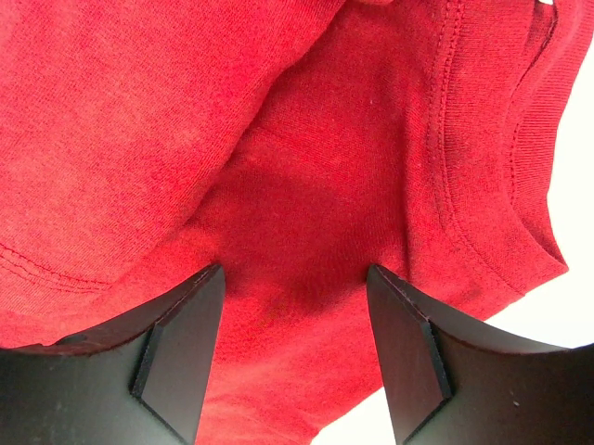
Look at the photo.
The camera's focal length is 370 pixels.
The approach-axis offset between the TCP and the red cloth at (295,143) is 0.8 in.
